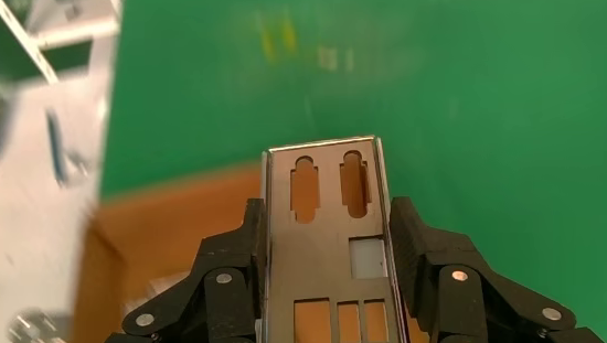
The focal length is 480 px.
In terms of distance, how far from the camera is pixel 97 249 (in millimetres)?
301

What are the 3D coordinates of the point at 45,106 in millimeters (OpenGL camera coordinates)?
(-333, 84, -619)

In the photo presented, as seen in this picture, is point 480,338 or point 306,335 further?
point 306,335

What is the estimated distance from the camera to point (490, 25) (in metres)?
0.450

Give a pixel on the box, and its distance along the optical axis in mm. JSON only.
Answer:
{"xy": [157, 231], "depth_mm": 318}

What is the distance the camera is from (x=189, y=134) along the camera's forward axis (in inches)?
16.20

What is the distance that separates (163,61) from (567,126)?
0.365 m

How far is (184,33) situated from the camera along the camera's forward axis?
509 mm

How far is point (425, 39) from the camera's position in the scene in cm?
45.0

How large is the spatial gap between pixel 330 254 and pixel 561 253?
0.207 metres

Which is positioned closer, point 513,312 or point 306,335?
point 513,312

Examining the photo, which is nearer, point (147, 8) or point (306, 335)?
point (306, 335)

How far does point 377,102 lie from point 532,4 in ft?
0.622

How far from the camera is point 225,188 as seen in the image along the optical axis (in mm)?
302

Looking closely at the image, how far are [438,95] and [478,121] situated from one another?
42 mm

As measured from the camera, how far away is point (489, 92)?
39.7cm

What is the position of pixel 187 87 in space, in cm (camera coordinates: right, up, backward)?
(-10.9, 7.7, -45.1)

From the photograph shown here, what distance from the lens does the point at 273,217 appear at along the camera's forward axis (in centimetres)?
16.8
